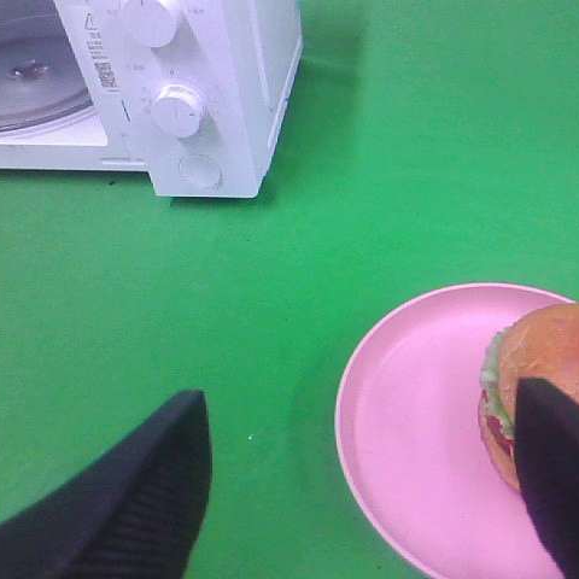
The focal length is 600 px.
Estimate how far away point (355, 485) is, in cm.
35.8
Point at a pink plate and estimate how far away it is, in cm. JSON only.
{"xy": [423, 481], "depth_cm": 37.3}
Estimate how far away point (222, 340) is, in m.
0.448
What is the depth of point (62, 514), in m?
0.078
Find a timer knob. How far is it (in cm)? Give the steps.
Location: (151, 21)
Opposite edges: (123, 24), (179, 24)
Apparent span = 179 - 123 = 56 px
Physical span ≈ 3.8 cm
Depth = focal length × physical span / apparent span = 600 × 3.8 / 56 = 40.7 cm
